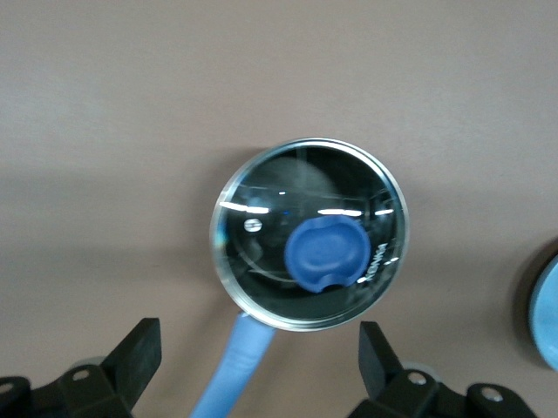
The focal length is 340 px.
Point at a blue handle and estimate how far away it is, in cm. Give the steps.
Pixel: (231, 370)
Endpoints: (218, 365), (249, 380)
Size in the image = √((249 - 218)² + (380 - 365)²) = 34 px
True size ≈ 3.1 cm
Distance from the camera = focal length × true size / size in the image = 340 × 3.1 / 34 = 31.0 cm
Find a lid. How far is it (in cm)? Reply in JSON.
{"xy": [262, 245], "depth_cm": 30.6}
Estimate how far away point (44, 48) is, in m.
0.32
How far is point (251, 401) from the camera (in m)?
0.40
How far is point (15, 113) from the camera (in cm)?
32.5
